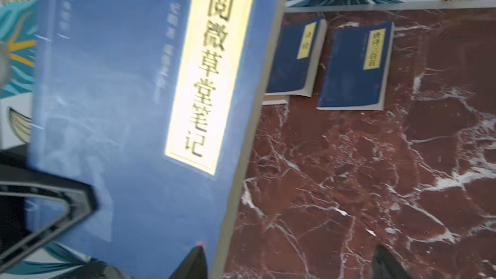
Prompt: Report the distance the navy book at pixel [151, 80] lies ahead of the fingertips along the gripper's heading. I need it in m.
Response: 0.073 metres.

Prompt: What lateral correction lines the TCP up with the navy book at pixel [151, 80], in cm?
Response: Left 7.2 centimetres.

